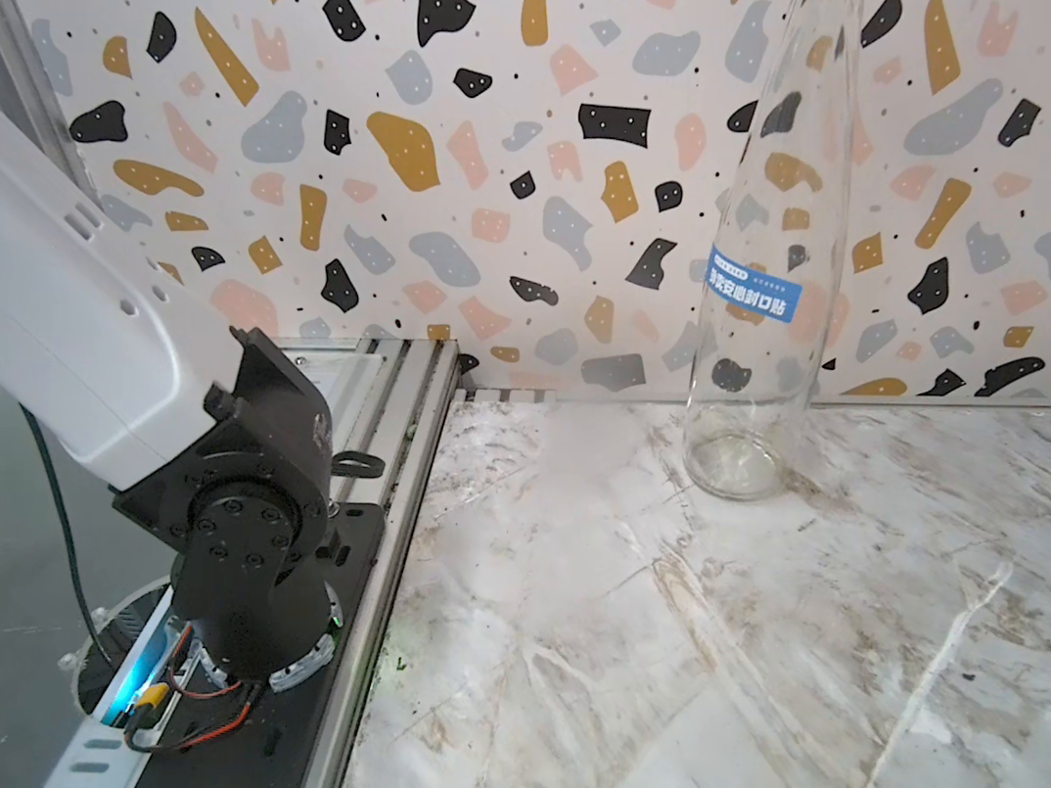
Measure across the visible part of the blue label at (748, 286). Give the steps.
Physical span ≈ 5.2 cm
Opposite edges: (709, 269), (796, 308)
Span in pixels = √((796 - 709)² + (308 - 269)²) = 95 px
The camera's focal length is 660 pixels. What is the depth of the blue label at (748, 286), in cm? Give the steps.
Depth = focal length × physical span / span in pixels = 660 × 5.2 / 95 = 36.1 cm
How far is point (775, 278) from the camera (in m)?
0.34
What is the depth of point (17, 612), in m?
0.37
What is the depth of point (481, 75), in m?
0.47
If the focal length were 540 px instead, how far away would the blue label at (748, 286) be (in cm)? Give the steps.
Depth = focal length × physical span / span in pixels = 540 × 5.2 / 95 = 29.6 cm
